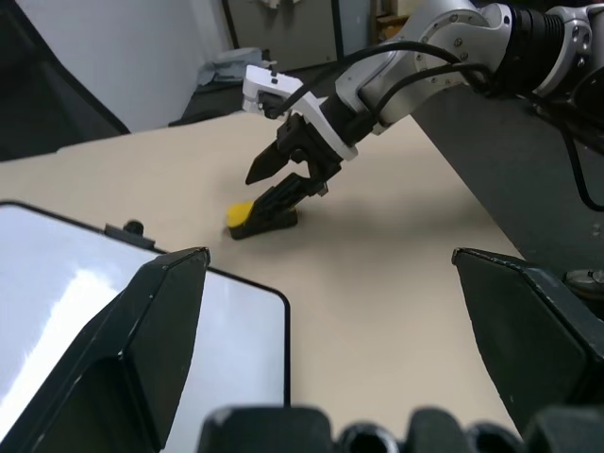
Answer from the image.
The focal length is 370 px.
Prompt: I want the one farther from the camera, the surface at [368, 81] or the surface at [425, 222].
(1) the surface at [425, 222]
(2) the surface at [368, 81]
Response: (1) the surface at [425, 222]

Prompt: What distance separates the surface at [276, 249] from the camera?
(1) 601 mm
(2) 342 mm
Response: (2) 342 mm

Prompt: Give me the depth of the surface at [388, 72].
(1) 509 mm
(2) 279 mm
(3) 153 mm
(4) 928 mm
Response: (2) 279 mm

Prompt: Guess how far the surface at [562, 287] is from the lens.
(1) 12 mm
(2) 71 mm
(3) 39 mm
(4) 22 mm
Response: (2) 71 mm

